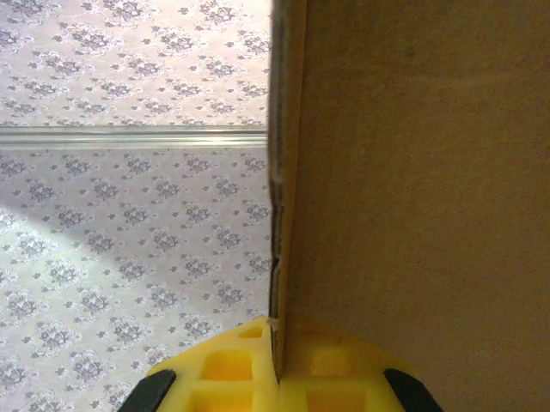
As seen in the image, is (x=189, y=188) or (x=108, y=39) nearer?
(x=108, y=39)

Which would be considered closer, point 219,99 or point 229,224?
point 219,99

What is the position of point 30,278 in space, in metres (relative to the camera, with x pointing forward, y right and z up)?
(0.643, -0.476, -0.140)

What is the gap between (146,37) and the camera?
20.33 inches

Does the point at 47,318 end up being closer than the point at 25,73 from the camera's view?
No

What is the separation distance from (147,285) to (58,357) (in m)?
0.193

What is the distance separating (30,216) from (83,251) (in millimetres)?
137

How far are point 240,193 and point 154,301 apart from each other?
283mm

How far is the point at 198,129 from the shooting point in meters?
0.758

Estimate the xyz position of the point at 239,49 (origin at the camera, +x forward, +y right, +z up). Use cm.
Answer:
(55.2, -6.1, 26.0)

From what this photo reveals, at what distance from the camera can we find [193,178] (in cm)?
74.8

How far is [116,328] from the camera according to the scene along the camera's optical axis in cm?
63.0

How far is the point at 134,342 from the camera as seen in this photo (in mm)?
624

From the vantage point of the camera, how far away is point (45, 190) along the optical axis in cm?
70.3

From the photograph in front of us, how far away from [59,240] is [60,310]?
0.138 m

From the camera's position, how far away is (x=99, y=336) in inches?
24.45

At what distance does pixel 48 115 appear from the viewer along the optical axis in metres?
0.679
